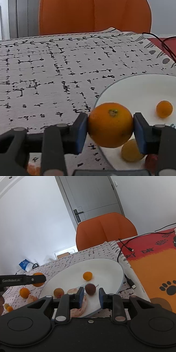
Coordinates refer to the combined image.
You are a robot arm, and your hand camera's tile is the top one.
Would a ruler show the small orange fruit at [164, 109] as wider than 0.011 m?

Yes

